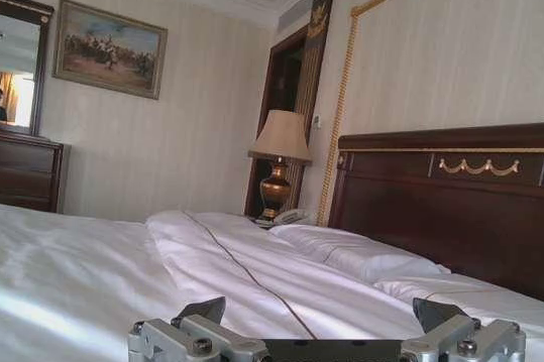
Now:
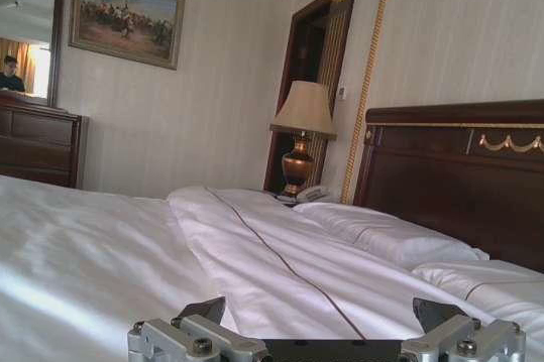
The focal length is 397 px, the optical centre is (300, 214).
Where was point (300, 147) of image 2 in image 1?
[277, 173]
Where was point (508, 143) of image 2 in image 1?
[463, 166]
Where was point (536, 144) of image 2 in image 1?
[487, 167]
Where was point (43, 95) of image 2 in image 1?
[26, 124]
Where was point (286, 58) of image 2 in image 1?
[265, 89]
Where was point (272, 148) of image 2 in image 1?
[252, 174]
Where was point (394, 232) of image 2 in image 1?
[362, 250]
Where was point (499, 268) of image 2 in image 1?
[454, 280]
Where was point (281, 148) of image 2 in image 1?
[259, 174]
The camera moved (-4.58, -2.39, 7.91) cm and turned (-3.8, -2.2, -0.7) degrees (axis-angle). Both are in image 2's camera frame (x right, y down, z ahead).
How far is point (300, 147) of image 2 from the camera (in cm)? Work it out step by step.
In image 1: (277, 173)
Lens distortion: small
With the camera's turn undone = (277, 173) rotated by (3.8, 2.2, 0.7) degrees = (293, 146)
Parallax in x = 293 - 300 = -7 px, too small to triangulate
Depth ≈ 252.5 cm
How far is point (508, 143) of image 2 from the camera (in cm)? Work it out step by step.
In image 1: (463, 166)
Lens distortion: small
With the camera's turn undone = (463, 166) rotated by (3.8, 2.2, 0.7) degrees = (484, 140)
Parallax in x = 484 - 508 = -24 px
Pixels from centre = 484 - 300 = 184 px
Depth = (focal length * move right - pixels from centre * move ahead) / parallax = (397 * (-4.58) - 184 * 7.91) / (-24) = (-1818.26 - 1455.44) / (-24) = -3273.7 / (-24) = 136.4 cm
